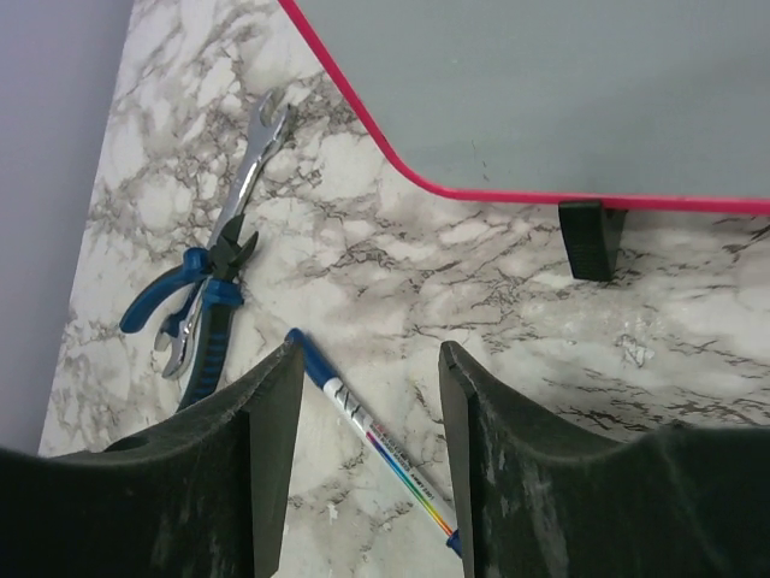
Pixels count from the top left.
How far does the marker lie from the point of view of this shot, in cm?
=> 22.1 centimeters
